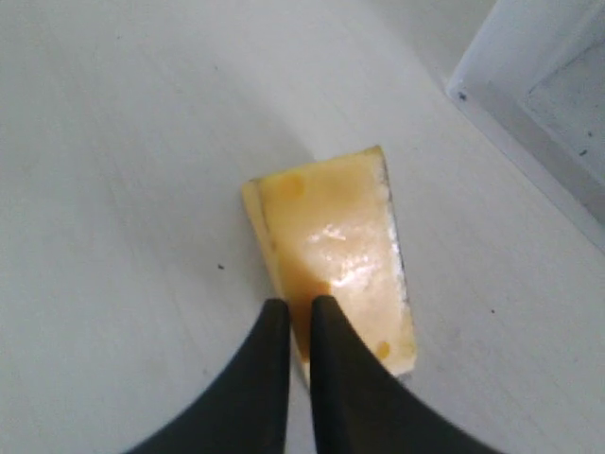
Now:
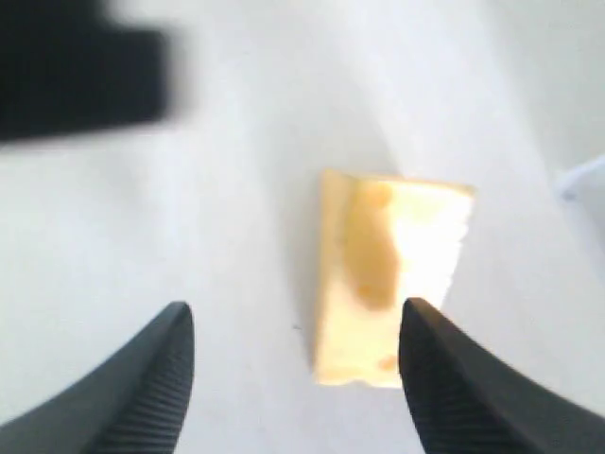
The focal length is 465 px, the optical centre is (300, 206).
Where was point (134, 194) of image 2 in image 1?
[32, 174]
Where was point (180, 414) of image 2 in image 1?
on the gripper
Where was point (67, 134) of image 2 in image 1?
out of view
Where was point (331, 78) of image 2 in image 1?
[216, 37]
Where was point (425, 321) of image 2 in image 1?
on the gripper
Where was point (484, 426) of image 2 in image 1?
on the gripper
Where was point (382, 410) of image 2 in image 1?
hidden
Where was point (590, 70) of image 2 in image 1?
out of view
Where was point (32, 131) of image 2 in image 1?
out of view
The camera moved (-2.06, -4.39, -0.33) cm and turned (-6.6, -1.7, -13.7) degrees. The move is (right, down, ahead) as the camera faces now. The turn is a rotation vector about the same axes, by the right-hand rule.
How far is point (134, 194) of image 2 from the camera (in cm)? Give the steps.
Same point in image 1: (32, 174)
Lens distortion: small
Without the rotation = (32, 174) rotated by (6.6, 1.7, 13.7) degrees = (66, 59)
Shift in y = 59 − 194 = -135 px
Pixels from centre = 59 − 206 = -147 px
Depth = (focal length × move down − pixels from centre × move ahead) / shift = (465 × (-4.39) − (-147) × (-0.33)) / (-135) = (-2041.35 − 48.51) / (-135) = -2089.86 / (-135) = 15.5 cm
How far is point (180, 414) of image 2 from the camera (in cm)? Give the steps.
Same point in image 1: it moves with the camera, so can't triangulate
Depth ≈ 10.6 cm
